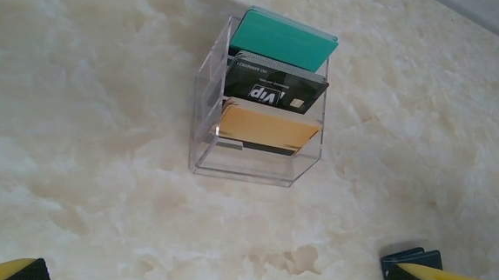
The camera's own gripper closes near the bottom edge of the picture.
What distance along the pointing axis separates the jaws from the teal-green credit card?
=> approximately 22.1 centimetres
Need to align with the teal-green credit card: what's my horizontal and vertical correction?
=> 3.9 centimetres to the right, 3.8 centimetres up
